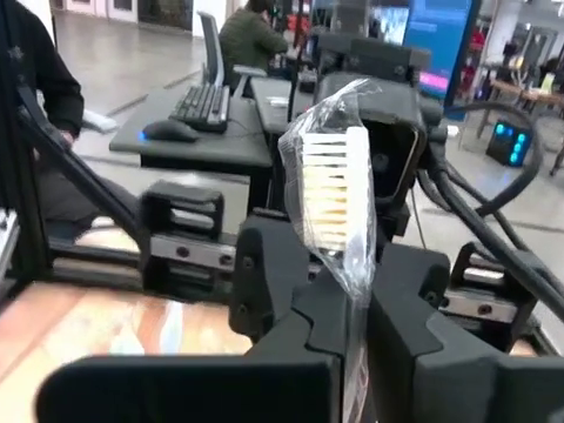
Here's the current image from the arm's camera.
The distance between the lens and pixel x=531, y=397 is 0.034 m.
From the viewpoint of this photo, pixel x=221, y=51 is 2.903 m away.
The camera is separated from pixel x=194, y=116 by 0.986 m.
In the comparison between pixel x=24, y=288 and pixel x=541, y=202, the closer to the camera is pixel x=24, y=288.
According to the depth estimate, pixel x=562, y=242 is 2.806 m from the camera.
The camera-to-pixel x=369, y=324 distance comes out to 0.083 m.
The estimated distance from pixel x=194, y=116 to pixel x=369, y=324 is 0.970 m.
